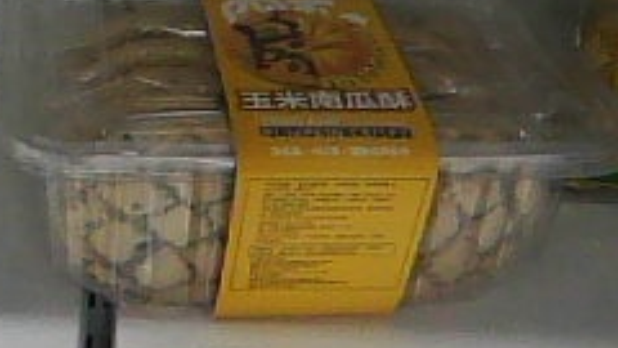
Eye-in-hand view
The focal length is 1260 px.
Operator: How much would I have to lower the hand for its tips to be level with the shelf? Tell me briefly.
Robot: I'd estimate 240 mm.
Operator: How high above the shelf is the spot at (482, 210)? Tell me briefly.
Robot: Its height is 62 mm.
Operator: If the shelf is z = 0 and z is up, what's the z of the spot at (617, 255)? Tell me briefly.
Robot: It's 0 mm up.
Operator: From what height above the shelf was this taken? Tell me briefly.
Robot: It's 329 mm up.
